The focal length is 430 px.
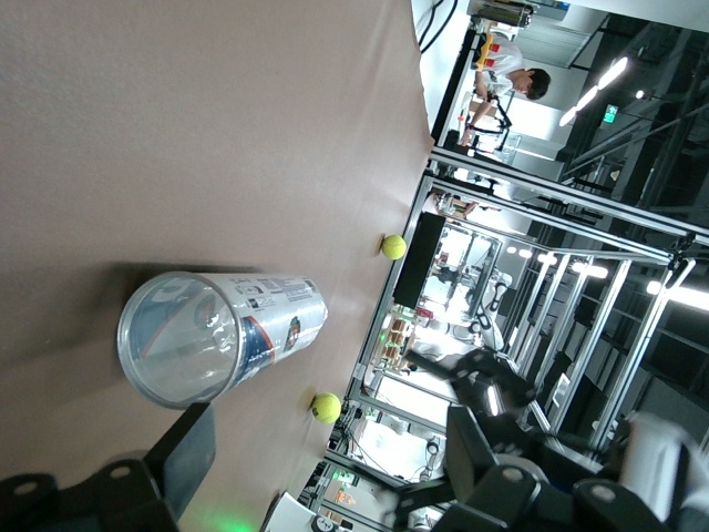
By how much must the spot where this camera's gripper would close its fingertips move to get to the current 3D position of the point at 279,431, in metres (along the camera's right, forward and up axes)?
(-0.126, 0.580, -0.217)

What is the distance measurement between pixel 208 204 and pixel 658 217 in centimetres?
149.0

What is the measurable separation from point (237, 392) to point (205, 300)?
0.723ft

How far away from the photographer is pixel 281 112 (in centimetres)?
34.4

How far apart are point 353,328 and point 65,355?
39.71 inches

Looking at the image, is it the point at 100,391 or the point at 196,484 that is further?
the point at 100,391

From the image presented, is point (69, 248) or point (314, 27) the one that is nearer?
point (69, 248)

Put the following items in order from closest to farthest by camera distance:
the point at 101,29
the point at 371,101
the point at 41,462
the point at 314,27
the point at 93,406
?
the point at 101,29
the point at 41,462
the point at 93,406
the point at 314,27
the point at 371,101

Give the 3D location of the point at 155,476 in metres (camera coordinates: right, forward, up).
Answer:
(-0.055, 0.116, -0.056)

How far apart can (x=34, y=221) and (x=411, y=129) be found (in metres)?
0.904

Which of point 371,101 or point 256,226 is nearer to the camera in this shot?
point 256,226

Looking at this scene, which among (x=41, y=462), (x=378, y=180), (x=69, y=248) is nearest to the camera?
(x=69, y=248)

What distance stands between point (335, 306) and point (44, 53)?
0.707 meters

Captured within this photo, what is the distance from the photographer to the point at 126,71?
188mm

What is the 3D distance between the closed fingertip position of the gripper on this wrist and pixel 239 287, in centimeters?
13.8

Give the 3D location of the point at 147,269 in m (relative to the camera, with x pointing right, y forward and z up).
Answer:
(-0.123, 0.250, 0.001)

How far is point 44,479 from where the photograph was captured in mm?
108

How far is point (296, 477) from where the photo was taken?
1.112 m

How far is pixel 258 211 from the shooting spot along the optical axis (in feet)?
1.198

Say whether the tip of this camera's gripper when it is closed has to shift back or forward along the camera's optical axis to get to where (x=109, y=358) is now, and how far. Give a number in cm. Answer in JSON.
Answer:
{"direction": "forward", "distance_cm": 7.8}

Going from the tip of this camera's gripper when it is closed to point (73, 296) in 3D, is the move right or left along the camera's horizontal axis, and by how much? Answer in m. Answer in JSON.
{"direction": "left", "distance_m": 0.125}

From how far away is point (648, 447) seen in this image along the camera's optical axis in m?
0.302

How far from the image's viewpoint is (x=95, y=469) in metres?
0.265

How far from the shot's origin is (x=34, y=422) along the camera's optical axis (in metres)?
0.205

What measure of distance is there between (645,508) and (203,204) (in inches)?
10.54

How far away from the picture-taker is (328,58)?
396 mm

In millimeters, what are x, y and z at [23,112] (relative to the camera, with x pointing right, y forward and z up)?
(-119, 152, 57)
